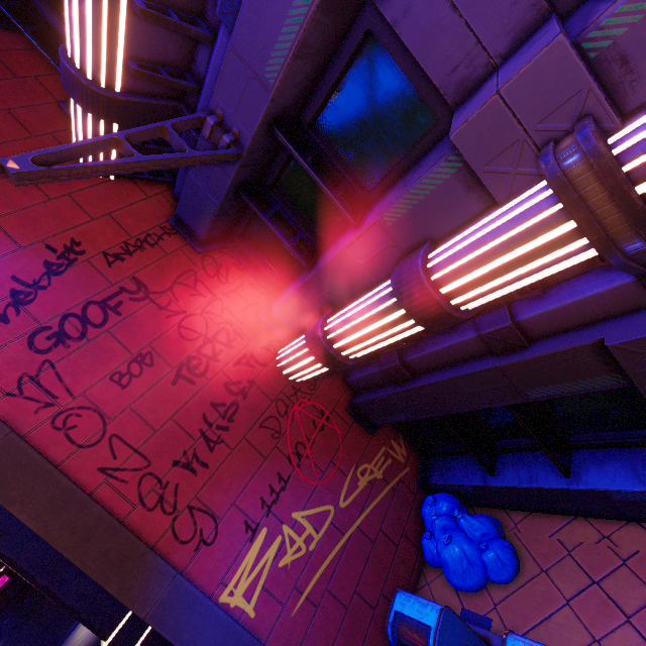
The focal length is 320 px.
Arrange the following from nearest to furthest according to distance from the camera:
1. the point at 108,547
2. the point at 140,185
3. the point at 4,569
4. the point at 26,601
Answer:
the point at 108,547, the point at 140,185, the point at 26,601, the point at 4,569

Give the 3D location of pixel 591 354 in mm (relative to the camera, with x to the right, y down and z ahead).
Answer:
(2778, 328, 3336)

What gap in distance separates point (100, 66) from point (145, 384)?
398 centimetres

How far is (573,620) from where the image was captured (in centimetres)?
405

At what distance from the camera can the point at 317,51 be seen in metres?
3.25

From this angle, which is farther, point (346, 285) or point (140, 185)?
point (140, 185)

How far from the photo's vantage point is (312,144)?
4047mm

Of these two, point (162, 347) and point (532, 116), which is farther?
point (162, 347)

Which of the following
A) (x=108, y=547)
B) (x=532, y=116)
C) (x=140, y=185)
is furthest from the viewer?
(x=140, y=185)

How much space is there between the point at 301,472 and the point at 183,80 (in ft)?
19.5

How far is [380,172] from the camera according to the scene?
4066 mm

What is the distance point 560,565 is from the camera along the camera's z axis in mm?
4562

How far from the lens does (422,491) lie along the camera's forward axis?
6.61 m

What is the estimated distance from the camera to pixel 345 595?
505 cm

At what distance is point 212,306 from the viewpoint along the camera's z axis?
5527 millimetres

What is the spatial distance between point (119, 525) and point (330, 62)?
5.72 meters

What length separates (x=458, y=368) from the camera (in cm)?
456

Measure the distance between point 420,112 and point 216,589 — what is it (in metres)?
6.25

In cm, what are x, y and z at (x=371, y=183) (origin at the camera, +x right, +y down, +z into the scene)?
(64, -182, 420)

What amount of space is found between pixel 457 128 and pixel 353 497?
18.4ft

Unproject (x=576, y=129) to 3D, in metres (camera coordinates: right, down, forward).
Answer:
(1.65, -1.26, 2.11)

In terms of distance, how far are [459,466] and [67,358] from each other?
669cm

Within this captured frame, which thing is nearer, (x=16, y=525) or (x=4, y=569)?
(x=16, y=525)
